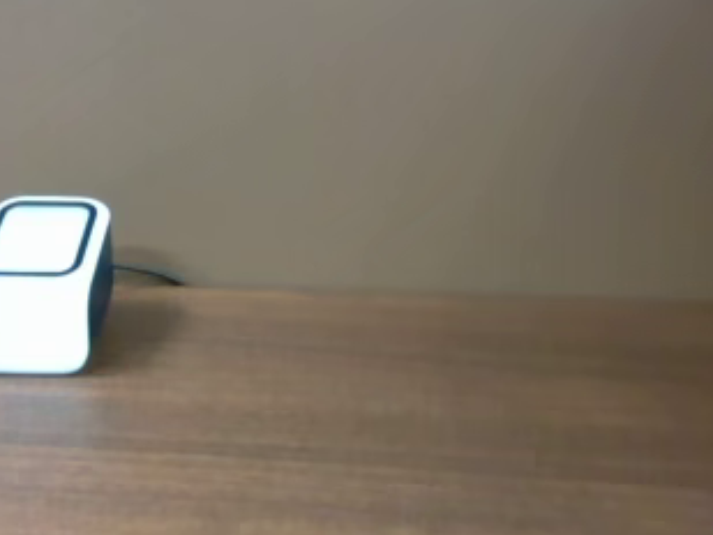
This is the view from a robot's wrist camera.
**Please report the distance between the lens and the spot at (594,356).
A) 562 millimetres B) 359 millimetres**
A

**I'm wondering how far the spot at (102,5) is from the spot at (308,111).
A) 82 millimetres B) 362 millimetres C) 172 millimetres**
C

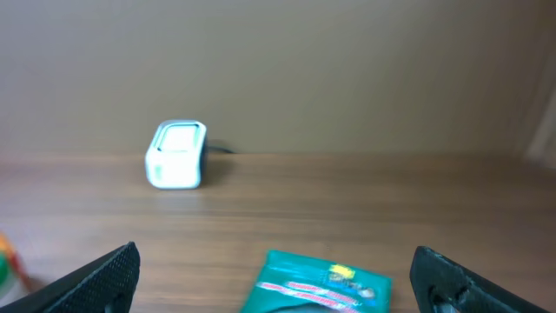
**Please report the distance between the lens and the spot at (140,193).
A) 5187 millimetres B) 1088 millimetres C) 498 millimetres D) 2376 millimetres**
C

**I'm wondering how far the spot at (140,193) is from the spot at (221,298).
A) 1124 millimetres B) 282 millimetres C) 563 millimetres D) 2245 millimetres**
B

